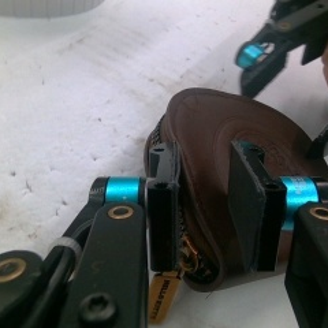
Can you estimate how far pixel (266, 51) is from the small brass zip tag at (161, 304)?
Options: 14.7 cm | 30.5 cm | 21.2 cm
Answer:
14.7 cm
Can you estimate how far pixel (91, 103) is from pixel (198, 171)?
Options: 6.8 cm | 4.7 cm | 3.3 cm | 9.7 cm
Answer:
9.7 cm
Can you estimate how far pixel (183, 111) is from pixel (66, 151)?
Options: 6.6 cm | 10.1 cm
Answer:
6.6 cm
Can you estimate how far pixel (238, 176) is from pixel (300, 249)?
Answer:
2.9 cm
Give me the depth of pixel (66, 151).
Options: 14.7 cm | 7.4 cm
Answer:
14.7 cm
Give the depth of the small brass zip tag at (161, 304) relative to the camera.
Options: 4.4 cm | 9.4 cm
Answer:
9.4 cm
